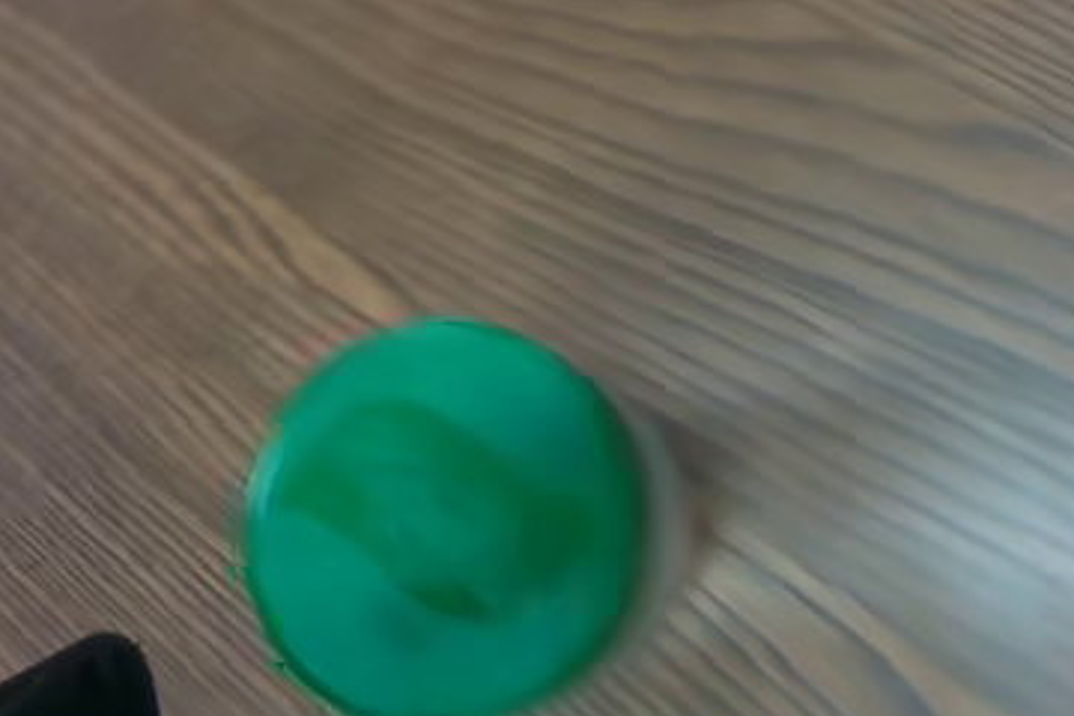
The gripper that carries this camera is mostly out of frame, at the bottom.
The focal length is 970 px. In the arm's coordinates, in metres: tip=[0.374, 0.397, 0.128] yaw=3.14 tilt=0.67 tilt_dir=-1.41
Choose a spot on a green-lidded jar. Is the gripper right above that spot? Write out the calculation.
Green-lidded jar: pixel (463, 535)
Spot straight below the gripper: (733, 622)
Gap right in the picture ~ -0.037 m
Gap up in the picture ~ 0.017 m
Picture right, in the arm's axes = (cos(yaw), sin(yaw)) = (cos(3.14), sin(3.14)) = (-1.000, 0.002)
Picture up, in the arm's axes = (-sin(yaw), cos(yaw)) = (-0.002, -1.000)
Move = gap right * picture right + gap up * picture up = -0.037 * (-1.000, 0.002) + 0.017 * (-0.002, -1.000) = (0.037, -0.017) m
Goal = tip + move = (0.374, 0.397) + (0.037, -0.017) = (0.411, 0.380) m
Distance to move = sqrt(0.037**2 + (-0.017)**2) = 0.041 m
Lined up (within 0.02 m)? 0.041 >= 0.02, so no
